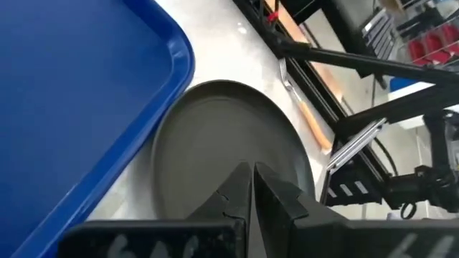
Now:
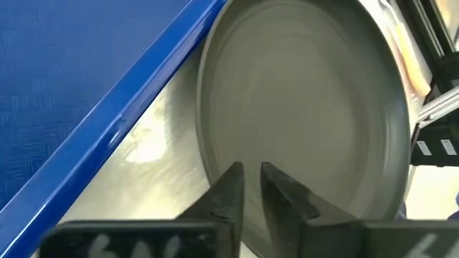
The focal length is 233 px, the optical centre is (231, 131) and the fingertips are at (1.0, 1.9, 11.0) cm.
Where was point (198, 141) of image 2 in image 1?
[152, 192]
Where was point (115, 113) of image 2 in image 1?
[90, 188]
